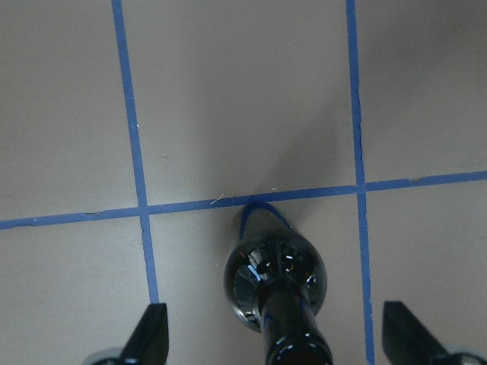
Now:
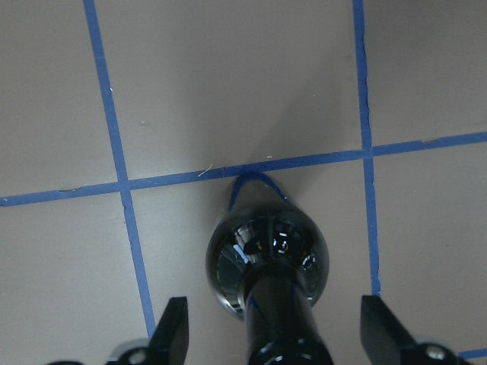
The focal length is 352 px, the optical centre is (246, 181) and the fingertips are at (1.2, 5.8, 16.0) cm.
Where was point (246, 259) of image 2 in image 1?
[259, 277]
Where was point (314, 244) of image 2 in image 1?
[315, 266]
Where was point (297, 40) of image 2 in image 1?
[301, 90]
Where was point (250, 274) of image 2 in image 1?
[263, 289]
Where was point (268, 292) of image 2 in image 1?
[279, 303]
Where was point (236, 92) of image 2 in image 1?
[247, 132]
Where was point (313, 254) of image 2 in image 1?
[314, 274]
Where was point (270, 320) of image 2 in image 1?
[282, 325]
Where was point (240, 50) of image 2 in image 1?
[252, 97]
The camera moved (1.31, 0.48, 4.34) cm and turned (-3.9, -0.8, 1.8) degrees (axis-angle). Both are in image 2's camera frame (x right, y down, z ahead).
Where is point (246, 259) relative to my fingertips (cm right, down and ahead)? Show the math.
In image 1: (259, 277)
Lens distortion: small
Without the rotation = (259, 277) rotated by (3.9, 0.8, -1.8) degrees = (266, 251)
Shift in x = 266 - 246 = 20 px
Pixels from centre = 266 - 246 = 20 px
Depth = (focal length * move right - pixels from centre * move ahead) / shift = (352 * 1.31 - 20 * 4.34) / 20 = (461.12 - 86.8) / 20 = 374.32 / 20 = 18.7 cm
Right of the camera = (x - centre x) * depth / focal length = (246 - 246) * 18.7 / 352 = 0.0 cm
Down from the camera = (y - centre y) * depth / focal length = (259 - 181) * 18.7 / 352 = 4.1 cm
From the fingertips = (right, down, depth) - fingertips = (0.0, 4.1, 18.7) - (1.2, 5.8, 16.0) = (-1.2, -1.7, 2.7) cm
Would the fingertips close on that exact spot? no
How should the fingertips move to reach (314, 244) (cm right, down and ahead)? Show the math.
In image 1: (315, 266)
Lens distortion: small
Without the rotation = (315, 266) rotated by (3.9, 0.8, -1.8) degrees = (321, 239)
Shift in x = 321 - 314 = 7 px, too small to triangulate
Estimated depth ~ 19.5 cm
Right of the camera = (x - centre x) * depth / focal length = (314 - 246) * 19.5 / 352 = 3.8 cm
Down from the camera = (y - centre y) * depth / focal length = (244 - 181) * 19.5 / 352 = 3.5 cm
From the fingertips = (right, down, depth) - fingertips = (3.8, 3.5, 19.5) - (1.2, 5.8, 16.0) = (2.6, -2.3, 3.5) cm
Would the fingertips close on that exact spot? no
